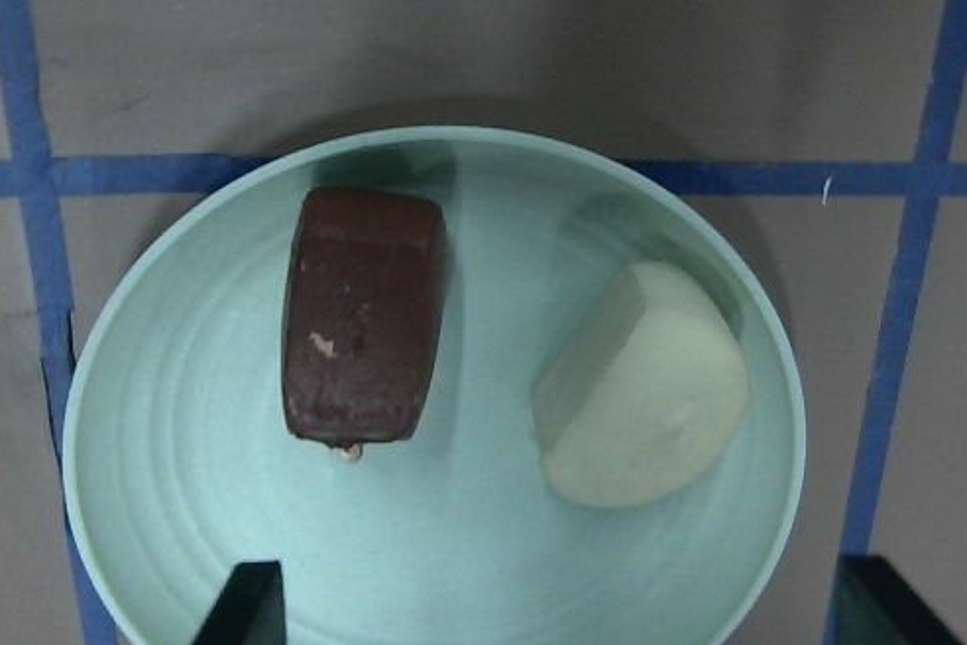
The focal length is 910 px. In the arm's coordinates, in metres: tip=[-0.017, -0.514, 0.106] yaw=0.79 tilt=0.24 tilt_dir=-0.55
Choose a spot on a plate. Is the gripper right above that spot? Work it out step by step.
Plate: at (458, 594)
Where the gripper would land: (505, 339)
Error right in the image ≈ -0.015 m
Error up in the image ≈ -0.085 m
Image right, in the arm's axes = (cos(yaw), sin(yaw)) = (cos(0.79), sin(0.79)) = (0.704, 0.710)
Image up, in the arm's axes = (-sin(yaw), cos(yaw)) = (-0.710, 0.704)
Move = error right × image right + error up × image up = -0.015 × (0.704, 0.710) + (-0.085) × (-0.710, 0.704) = (0.050, -0.070) m
New position = tip + move = (-0.017, -0.514) + (0.050, -0.070) = (0.033, -0.584) m
Length of the move = √(0.050² + (-0.070)²) = 0.086 m
Lined up (within 0.02 m)? 0.086 ≥ 0.02, so no
